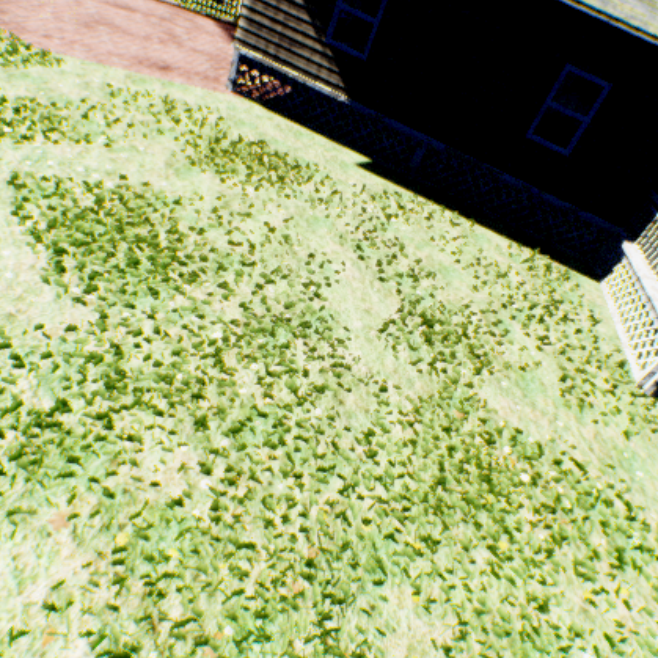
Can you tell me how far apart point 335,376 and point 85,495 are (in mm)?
2661

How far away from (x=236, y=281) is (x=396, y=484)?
3055 millimetres

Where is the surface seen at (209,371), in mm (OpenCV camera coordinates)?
(-1151, 401, 4983)

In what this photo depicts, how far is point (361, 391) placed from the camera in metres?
5.51

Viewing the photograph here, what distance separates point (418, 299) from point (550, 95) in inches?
249

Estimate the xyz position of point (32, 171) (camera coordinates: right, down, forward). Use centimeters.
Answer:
(-375, -201, 646)

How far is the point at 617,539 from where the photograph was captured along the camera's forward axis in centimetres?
511

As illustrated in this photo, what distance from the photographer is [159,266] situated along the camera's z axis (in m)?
5.86

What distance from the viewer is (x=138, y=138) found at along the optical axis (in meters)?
8.47

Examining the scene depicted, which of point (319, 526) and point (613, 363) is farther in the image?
point (613, 363)

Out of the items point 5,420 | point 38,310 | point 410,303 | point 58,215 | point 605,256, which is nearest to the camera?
point 5,420

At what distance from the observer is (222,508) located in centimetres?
391

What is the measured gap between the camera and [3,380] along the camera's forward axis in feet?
13.5

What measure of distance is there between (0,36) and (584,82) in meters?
18.4

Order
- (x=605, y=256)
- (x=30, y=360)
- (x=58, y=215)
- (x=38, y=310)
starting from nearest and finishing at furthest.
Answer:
(x=30, y=360)
(x=38, y=310)
(x=58, y=215)
(x=605, y=256)

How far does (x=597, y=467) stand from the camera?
590 cm

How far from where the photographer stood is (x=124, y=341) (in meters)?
4.90

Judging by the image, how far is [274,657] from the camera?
130 inches

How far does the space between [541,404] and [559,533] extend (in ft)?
6.58

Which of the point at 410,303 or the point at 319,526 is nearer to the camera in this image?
the point at 319,526

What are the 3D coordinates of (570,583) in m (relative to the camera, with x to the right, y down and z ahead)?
(2.17, 2.26, 4.50)

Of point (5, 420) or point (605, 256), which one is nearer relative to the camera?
point (5, 420)

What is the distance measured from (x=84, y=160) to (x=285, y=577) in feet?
20.8
